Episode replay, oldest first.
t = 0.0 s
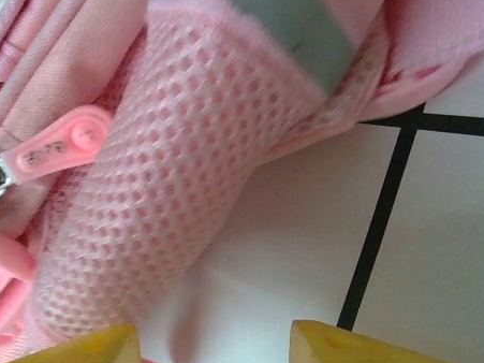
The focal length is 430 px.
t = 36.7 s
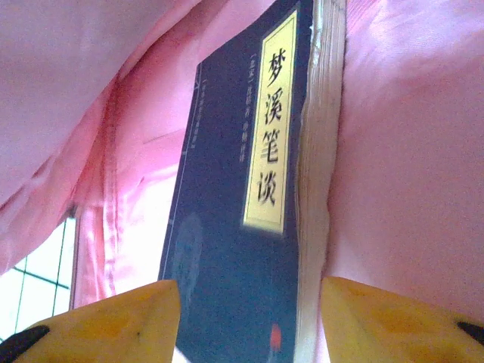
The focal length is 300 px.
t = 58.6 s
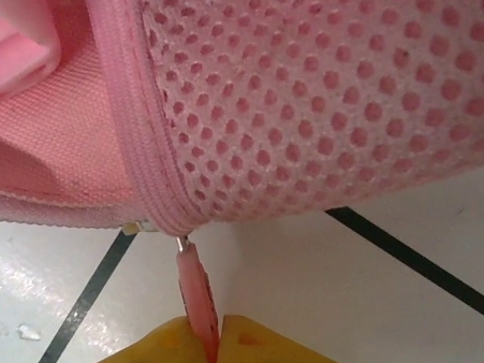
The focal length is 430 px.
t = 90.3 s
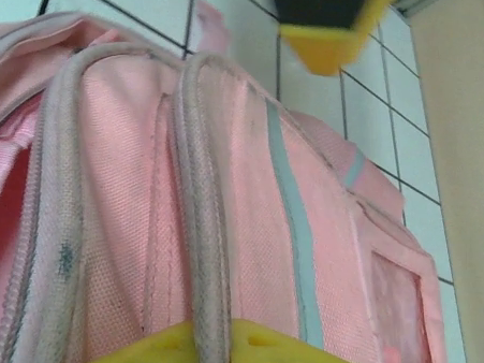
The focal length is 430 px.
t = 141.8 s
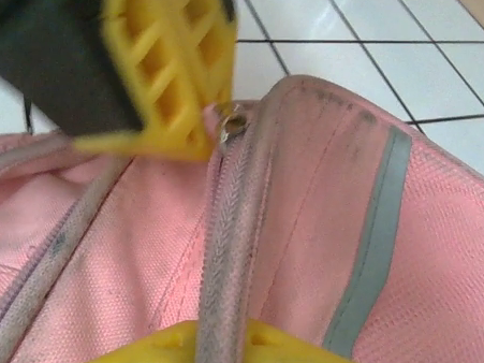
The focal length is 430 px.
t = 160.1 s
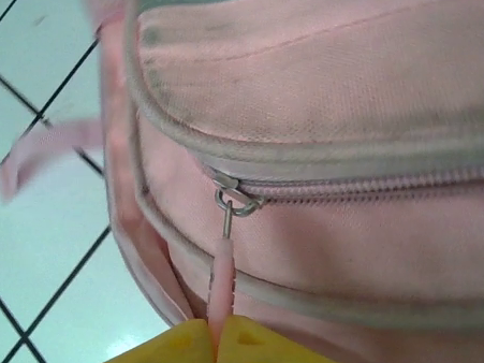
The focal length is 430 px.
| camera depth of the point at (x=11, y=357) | 9 inches |
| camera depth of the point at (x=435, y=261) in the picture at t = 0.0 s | 4 inches |
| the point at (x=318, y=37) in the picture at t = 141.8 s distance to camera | 16 inches |
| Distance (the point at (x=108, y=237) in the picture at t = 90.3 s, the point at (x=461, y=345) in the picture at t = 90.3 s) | 19 inches |
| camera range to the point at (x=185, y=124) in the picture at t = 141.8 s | 4 inches |
